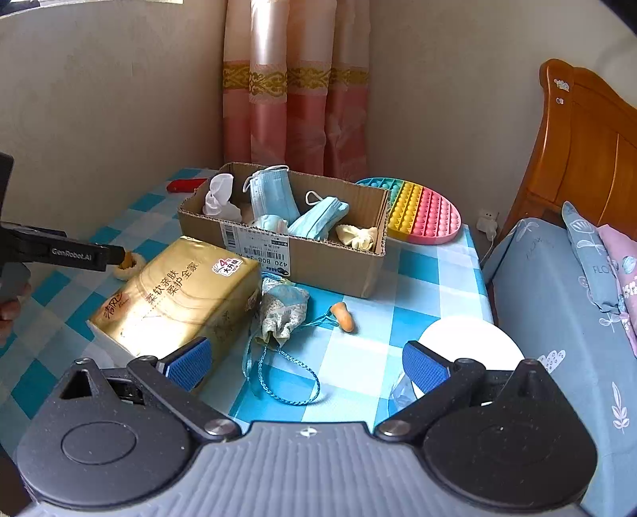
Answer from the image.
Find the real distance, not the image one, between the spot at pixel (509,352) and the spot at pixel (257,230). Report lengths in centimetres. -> Approx. 25.3 centimetres.
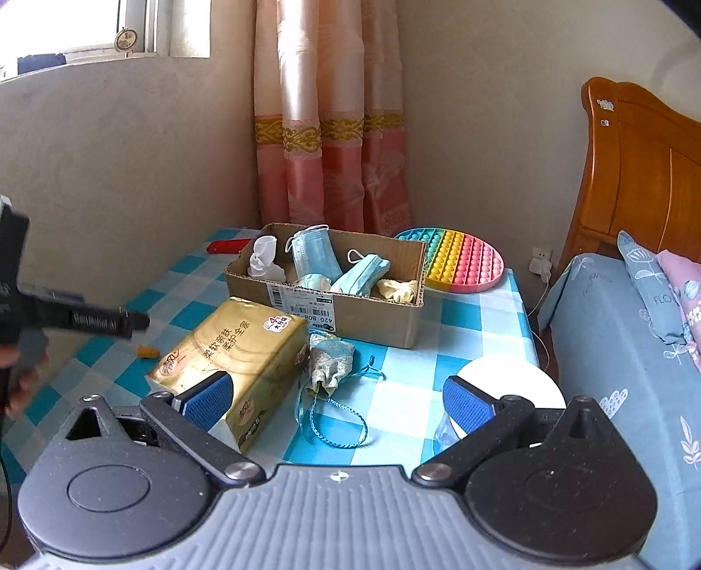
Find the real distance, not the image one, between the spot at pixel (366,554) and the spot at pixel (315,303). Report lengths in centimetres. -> Approx. 32.1 centimetres.
